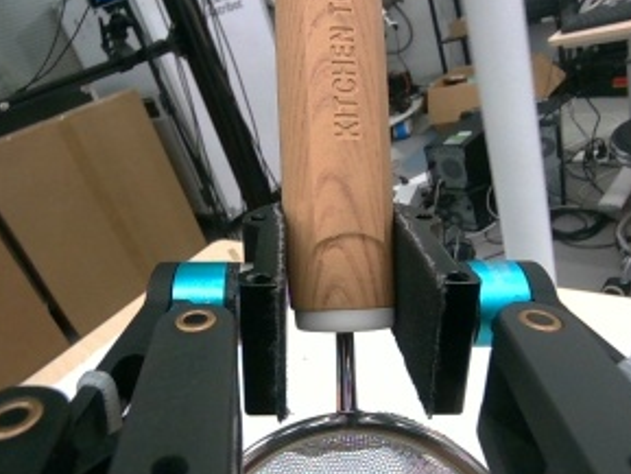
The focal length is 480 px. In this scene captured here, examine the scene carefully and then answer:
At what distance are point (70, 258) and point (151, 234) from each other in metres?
0.386

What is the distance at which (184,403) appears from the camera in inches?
2.02

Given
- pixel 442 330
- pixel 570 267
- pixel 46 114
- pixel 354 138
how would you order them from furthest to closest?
pixel 46 114 → pixel 570 267 → pixel 354 138 → pixel 442 330

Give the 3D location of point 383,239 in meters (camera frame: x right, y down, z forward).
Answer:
(0.014, 0.000, 0.098)

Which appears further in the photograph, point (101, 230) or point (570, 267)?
point (101, 230)

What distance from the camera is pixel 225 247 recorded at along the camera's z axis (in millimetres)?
896

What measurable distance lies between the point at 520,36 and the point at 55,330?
7.372 feet

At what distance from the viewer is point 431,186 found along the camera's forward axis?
6.273 feet

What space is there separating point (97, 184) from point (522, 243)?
2.127 meters

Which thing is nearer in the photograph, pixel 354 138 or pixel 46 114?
pixel 354 138

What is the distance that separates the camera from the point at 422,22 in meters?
3.318

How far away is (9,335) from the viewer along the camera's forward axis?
6.156 ft

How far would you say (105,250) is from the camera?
2.095 metres

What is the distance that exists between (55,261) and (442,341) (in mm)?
2182

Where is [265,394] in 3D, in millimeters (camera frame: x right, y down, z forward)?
(-9, 27, 82)

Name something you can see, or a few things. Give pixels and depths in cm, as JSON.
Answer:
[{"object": "pole", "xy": [507, 119], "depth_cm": 18.2}]

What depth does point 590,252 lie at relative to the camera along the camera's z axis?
1.595 meters

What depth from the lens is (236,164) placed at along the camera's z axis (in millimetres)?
1668
